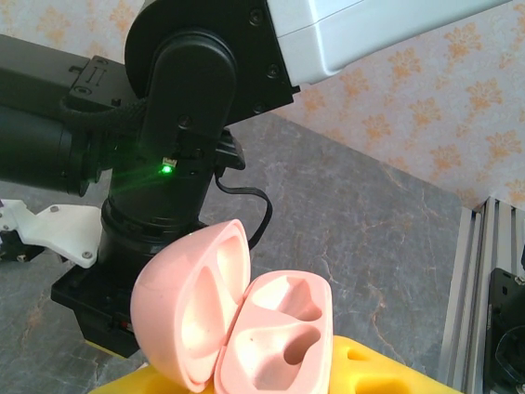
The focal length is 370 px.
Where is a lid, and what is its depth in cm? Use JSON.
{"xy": [187, 297], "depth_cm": 6.3}
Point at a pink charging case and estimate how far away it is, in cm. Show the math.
Location: (261, 336)
Edges: (135, 333), (332, 333)
Apparent size = 332 - 135 = 197 px
Actual size: about 3.8 cm
Depth = focal length * actual size / apparent size = 370 * 3.8 / 197 = 7.1 cm
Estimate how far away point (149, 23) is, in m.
0.140
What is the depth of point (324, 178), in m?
0.603
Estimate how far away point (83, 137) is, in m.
0.180
